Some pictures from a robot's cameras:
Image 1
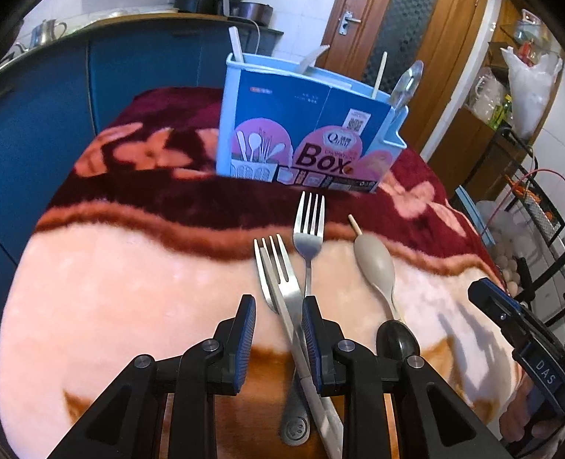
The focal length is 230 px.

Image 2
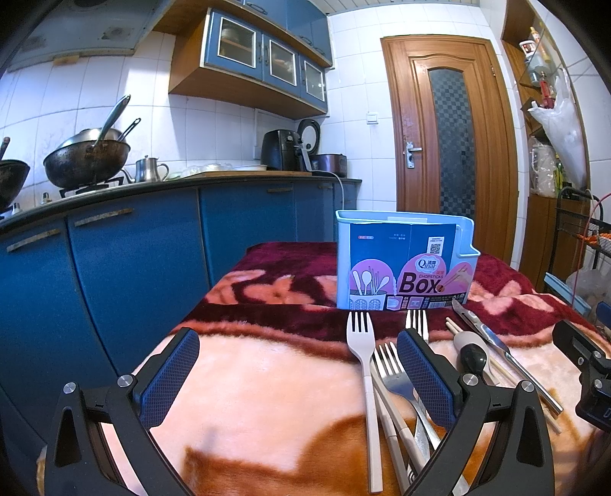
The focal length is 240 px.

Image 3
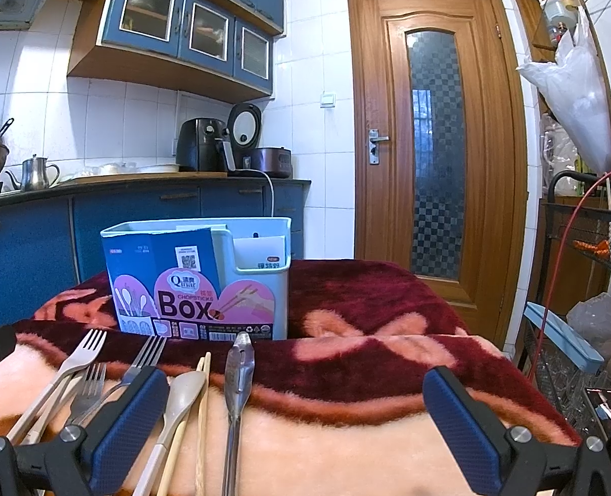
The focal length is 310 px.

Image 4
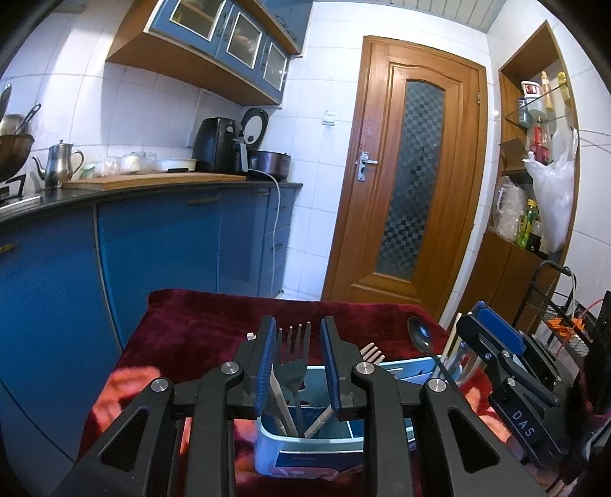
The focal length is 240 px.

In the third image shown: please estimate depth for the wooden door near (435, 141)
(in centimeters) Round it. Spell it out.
one hundred thirty-five centimetres
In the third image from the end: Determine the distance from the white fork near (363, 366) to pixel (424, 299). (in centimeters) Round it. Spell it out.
fourteen centimetres
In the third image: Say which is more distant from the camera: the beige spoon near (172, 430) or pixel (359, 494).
the beige spoon near (172, 430)
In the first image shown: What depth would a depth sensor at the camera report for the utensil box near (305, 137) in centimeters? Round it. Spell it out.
eighteen centimetres
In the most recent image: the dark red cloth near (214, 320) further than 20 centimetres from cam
yes
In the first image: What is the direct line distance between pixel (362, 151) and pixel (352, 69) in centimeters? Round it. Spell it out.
one hundred thirty-five centimetres
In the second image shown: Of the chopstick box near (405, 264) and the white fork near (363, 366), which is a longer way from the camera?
the chopstick box
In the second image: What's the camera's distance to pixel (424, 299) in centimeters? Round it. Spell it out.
twenty-six centimetres
